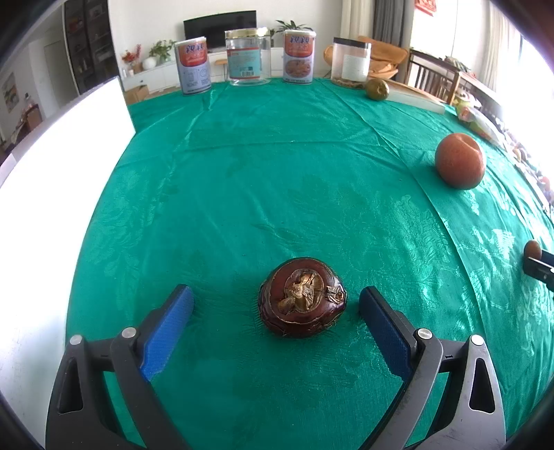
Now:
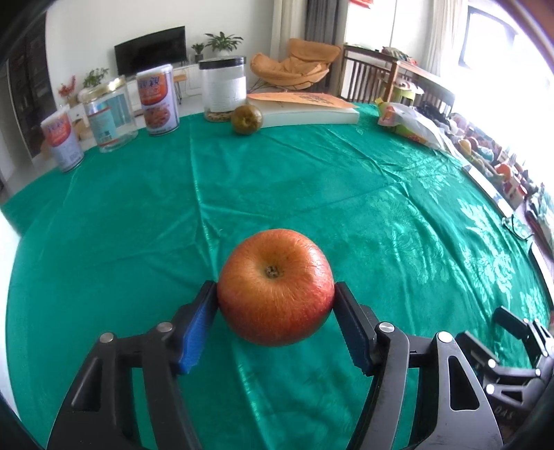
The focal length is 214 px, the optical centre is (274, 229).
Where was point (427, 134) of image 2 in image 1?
[491, 134]
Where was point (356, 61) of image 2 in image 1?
[420, 66]
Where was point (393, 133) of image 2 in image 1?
[467, 128]
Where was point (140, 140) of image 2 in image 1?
[279, 84]
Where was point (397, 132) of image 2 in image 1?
[470, 127]
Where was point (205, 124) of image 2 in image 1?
[337, 86]
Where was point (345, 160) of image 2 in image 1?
[445, 133]
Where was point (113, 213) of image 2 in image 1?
[292, 117]
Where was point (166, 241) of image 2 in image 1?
[359, 140]
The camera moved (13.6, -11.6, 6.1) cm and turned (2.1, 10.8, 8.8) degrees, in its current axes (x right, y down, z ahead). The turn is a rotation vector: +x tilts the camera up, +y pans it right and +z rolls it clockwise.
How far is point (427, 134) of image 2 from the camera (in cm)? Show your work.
Same point in image 1: (491, 134)
Lens distortion: too large to triangulate
Depth by eye ≈ 32.6 cm
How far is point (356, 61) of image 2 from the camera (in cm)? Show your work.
Same point in image 1: (420, 66)
Lens distortion: too large to triangulate
Depth by eye ≈ 151.4 cm
